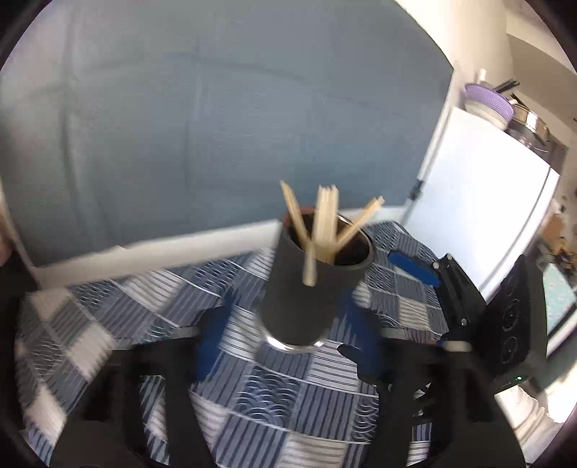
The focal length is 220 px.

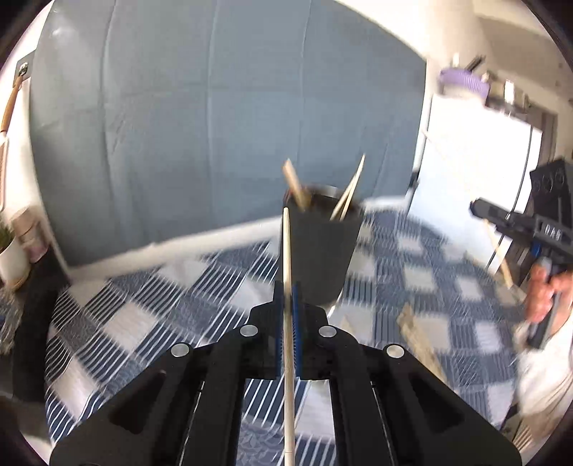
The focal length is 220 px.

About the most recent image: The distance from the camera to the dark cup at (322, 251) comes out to 26.0cm.
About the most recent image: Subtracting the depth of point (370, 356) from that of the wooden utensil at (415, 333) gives 21.0cm.
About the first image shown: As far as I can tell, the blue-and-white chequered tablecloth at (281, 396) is 21.5cm from the camera.
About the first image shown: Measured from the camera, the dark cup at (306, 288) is 20.0cm away.
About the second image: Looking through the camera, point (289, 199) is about 27.7cm away.
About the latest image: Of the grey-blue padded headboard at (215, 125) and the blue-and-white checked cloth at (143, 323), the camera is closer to the blue-and-white checked cloth.
